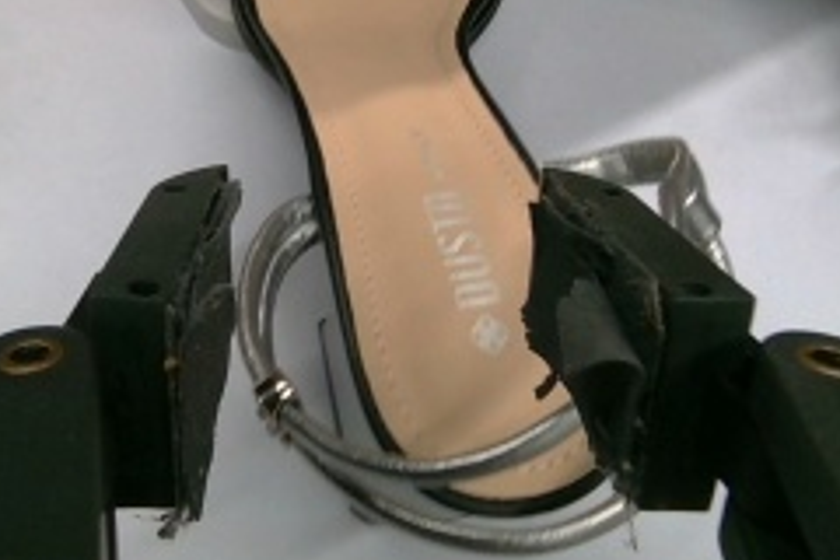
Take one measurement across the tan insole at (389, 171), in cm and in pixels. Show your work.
Real size ≈ 4.5 cm
Opposite edges: (318, 182), (515, 152)
Size in pixels = √((515 − 318)² + (182 − 152)²) = 199 px
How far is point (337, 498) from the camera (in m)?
0.175
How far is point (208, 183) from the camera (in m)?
0.100
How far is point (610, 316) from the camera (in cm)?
8.4
